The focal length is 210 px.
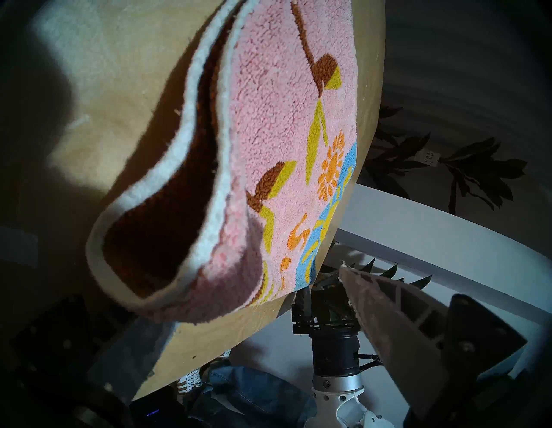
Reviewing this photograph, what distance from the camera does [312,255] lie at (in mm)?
363

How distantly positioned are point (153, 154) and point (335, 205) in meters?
0.353

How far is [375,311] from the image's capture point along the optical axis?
3.08 inches

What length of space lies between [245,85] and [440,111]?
137.1cm

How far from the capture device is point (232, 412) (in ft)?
2.373

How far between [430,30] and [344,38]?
918 millimetres

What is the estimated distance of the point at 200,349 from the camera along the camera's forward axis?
0.524 ft

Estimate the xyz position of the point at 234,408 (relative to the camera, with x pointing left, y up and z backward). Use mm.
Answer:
(159, -831, -761)

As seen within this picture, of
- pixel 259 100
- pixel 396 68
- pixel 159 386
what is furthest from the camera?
pixel 396 68

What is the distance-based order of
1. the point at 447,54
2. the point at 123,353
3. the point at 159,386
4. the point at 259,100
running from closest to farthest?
the point at 123,353 → the point at 259,100 → the point at 159,386 → the point at 447,54

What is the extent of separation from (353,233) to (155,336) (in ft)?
2.678

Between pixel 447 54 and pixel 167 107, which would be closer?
pixel 167 107

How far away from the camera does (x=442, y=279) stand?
898 millimetres

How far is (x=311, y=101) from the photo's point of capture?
0.148m

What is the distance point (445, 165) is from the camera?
1.000 meters

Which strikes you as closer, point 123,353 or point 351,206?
point 123,353

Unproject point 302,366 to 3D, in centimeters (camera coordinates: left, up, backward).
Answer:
(-16.2, -82.2, -103.6)

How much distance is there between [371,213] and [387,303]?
0.812m

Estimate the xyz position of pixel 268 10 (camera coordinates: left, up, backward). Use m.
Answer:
(0.002, 0.092, -0.080)

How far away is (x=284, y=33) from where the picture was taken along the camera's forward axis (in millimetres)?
96

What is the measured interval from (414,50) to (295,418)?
1.652m

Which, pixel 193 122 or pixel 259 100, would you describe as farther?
pixel 259 100

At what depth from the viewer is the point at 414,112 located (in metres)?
1.085
